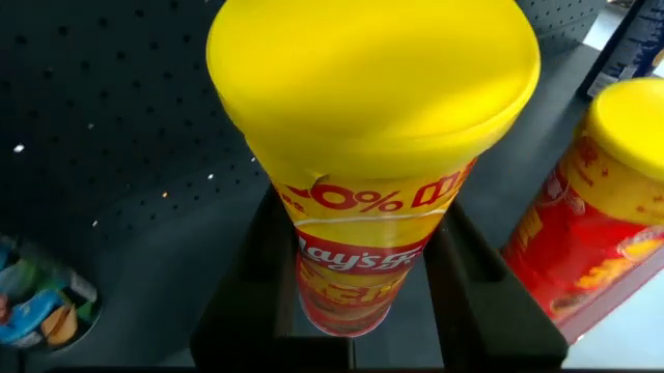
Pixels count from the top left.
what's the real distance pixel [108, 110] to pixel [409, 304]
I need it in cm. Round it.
32 cm
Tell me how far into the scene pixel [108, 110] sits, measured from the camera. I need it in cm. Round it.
29 cm
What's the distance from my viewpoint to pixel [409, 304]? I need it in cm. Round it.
31 cm
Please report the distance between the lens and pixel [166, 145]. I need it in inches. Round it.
13 in
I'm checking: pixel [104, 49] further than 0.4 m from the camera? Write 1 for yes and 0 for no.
0
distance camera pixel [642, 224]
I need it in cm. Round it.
16 cm
